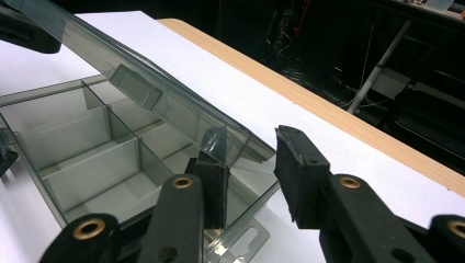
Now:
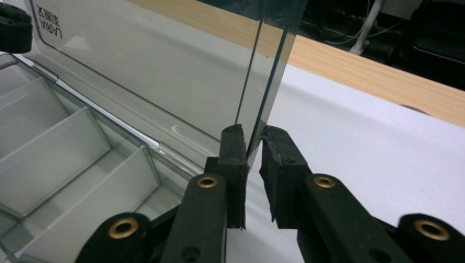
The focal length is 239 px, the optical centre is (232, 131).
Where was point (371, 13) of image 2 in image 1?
[363, 87]
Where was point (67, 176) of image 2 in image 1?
[169, 150]
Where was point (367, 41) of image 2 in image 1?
[358, 110]
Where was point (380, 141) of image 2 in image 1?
[367, 171]
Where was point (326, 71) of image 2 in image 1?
[332, 122]
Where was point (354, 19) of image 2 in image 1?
[349, 89]
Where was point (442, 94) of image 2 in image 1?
[410, 154]
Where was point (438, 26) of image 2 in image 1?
[415, 110]
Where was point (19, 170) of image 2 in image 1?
[158, 136]
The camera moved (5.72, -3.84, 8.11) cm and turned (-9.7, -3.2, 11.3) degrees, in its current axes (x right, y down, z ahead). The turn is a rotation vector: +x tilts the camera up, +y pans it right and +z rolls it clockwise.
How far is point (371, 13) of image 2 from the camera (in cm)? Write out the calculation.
Match in image 1: (363, 87)
Lens distortion: small
With the camera's turn undone = (363, 87) rotated by (9.7, 3.2, -11.3) degrees = (373, 12)
Disparity in x = 373 - 371 = 2 px, too small to triangulate
Depth by eye ≈ 124.1 cm
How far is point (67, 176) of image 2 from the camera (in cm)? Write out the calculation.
Match in image 1: (169, 150)
Lens distortion: small
With the camera's turn undone = (169, 150) rotated by (9.7, 3.2, -11.3) degrees = (184, 120)
Disparity in x = 184 - 67 = 117 px
Pixels from centre = 184 - 232 = -48 px
Depth = (focal length · move right - pixels from centre · move ahead) / disparity = (239 · 5.72 - (-48) · 8.11) / 117 = (1367.08 - (-389.28)) / 117 = 1756.36 / 117 = 15.0 cm
